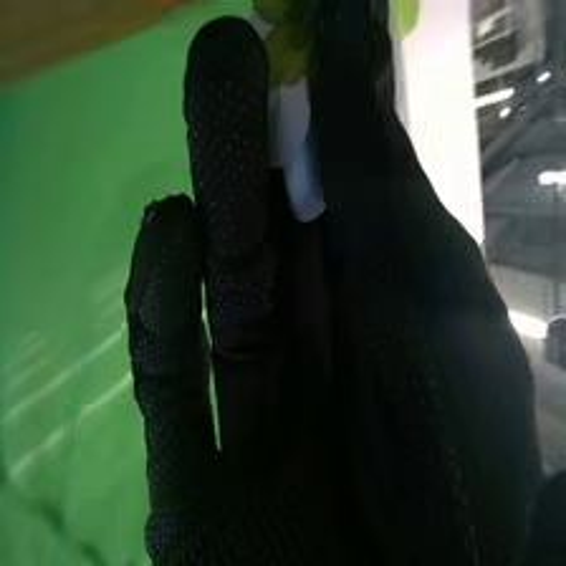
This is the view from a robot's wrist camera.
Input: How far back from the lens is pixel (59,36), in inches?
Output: around 11.1 in
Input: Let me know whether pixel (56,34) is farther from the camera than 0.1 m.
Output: yes
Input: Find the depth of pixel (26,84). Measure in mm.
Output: around 314 mm
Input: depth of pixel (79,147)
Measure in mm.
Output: around 352 mm
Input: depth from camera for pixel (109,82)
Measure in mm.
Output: around 354 mm
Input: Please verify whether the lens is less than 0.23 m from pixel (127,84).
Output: no
